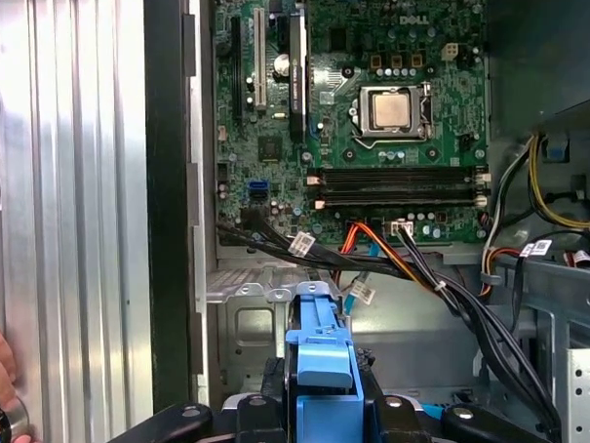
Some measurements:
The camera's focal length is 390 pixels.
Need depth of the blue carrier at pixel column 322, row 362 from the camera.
about 12.0 centimeters
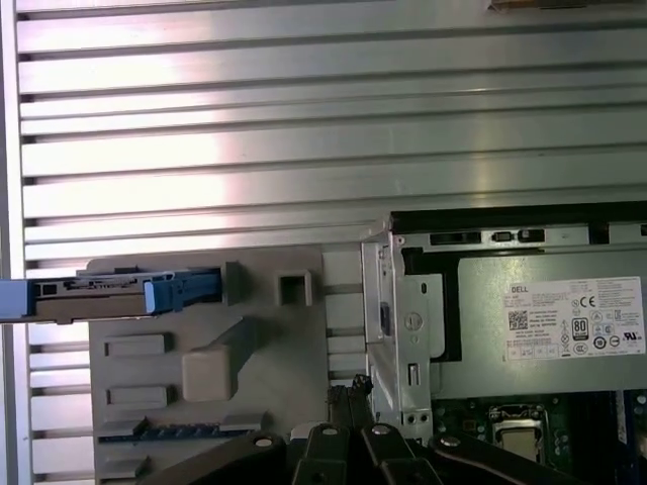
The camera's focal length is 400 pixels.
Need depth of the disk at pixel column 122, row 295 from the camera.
about 21.8 centimeters
